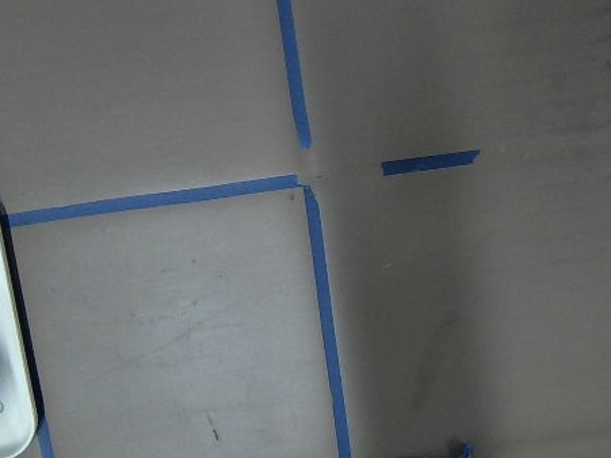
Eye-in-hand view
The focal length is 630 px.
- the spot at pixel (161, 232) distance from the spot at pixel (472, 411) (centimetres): 28.5
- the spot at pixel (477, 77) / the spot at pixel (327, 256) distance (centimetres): 17.4
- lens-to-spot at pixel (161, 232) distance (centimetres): 48.5
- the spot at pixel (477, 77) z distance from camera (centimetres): 46.5
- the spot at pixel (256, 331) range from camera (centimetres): 49.4
